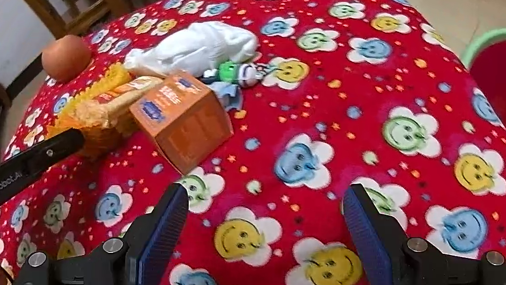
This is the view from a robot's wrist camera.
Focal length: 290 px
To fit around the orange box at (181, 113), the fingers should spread 46 millimetres.
